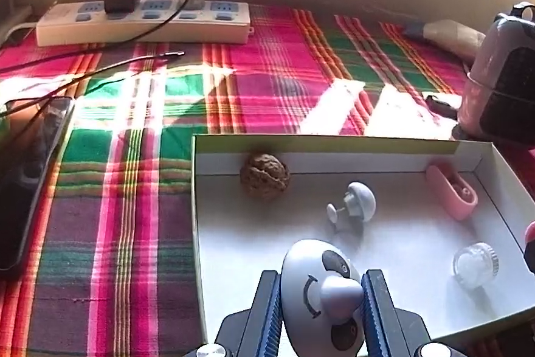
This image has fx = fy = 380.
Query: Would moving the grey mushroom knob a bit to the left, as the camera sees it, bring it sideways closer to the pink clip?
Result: No
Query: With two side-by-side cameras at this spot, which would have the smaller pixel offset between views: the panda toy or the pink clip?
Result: The pink clip
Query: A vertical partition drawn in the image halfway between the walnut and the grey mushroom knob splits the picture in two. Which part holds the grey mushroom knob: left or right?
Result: Right
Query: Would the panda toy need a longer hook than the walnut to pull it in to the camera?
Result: No
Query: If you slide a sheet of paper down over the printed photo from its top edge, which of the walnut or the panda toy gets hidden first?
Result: The walnut
